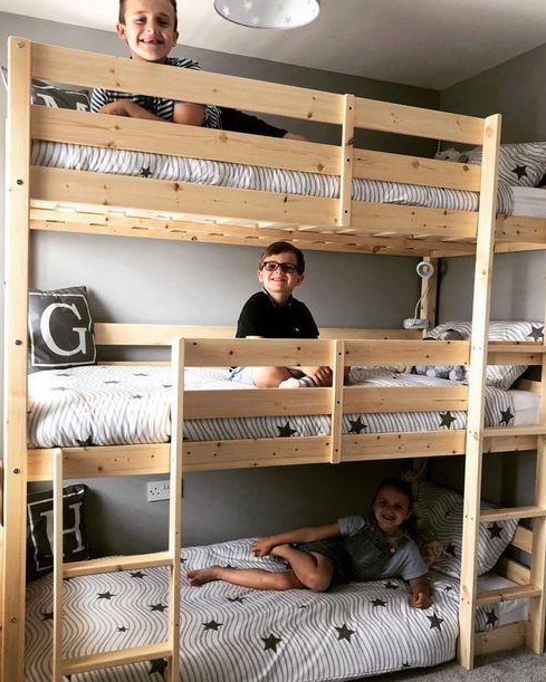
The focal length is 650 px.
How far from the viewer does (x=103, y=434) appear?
1.95m

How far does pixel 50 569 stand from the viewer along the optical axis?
2673 millimetres

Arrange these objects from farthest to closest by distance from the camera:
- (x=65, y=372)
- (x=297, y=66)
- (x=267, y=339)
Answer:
(x=297, y=66) > (x=65, y=372) > (x=267, y=339)

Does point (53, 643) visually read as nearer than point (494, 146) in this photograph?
Yes

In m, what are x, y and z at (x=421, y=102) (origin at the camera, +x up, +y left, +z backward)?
(1.30, -0.81, -3.50)

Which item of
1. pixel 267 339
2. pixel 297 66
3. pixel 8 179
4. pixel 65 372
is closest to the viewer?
pixel 8 179

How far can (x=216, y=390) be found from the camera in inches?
80.9

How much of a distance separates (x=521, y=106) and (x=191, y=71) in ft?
5.78

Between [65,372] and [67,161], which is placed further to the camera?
[65,372]

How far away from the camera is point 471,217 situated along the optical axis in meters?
2.32

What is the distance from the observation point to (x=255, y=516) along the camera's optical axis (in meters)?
3.27

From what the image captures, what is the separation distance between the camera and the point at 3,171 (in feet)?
9.14

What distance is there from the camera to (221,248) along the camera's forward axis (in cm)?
318

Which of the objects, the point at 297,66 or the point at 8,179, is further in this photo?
the point at 297,66

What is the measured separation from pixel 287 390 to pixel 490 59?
2.01 meters

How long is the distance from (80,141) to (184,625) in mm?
1632

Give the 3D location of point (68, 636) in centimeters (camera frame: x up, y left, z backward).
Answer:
(-96, 66, -212)

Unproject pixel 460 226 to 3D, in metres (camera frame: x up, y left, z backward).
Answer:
(0.41, -0.67, -2.30)

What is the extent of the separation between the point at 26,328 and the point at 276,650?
134 cm

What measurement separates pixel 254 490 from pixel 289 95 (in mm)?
1965

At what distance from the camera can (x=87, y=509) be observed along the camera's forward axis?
299 cm

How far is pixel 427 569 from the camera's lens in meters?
2.58

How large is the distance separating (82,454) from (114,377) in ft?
1.76
